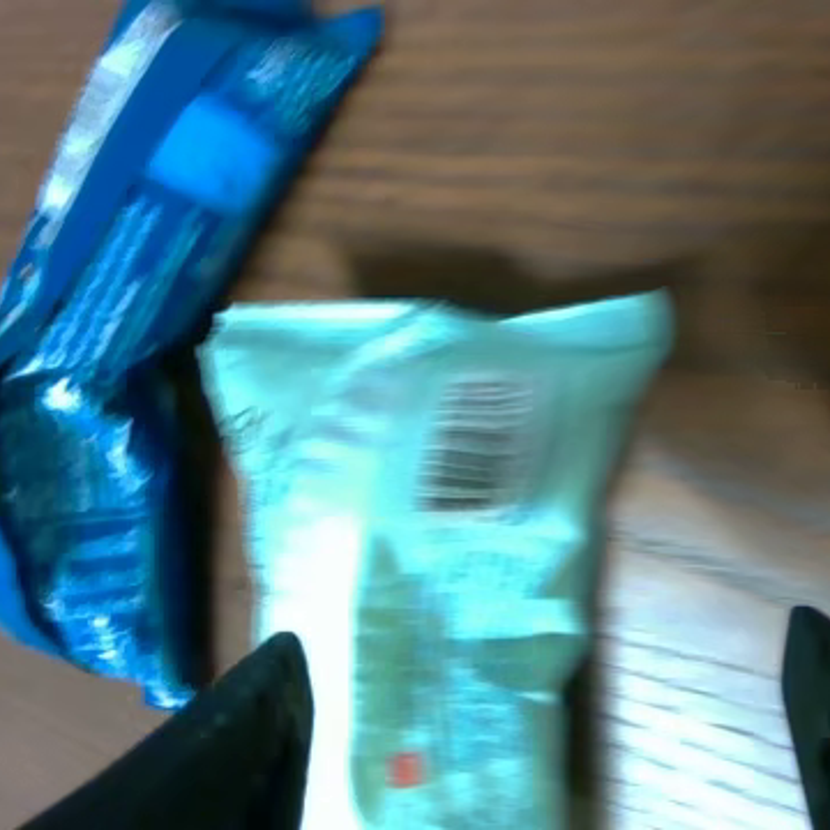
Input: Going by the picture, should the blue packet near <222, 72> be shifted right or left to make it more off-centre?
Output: Left
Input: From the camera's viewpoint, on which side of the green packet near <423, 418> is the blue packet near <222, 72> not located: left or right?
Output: Right
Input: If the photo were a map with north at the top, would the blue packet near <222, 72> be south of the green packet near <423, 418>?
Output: No
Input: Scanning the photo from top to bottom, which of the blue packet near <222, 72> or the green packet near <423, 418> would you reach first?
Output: The blue packet
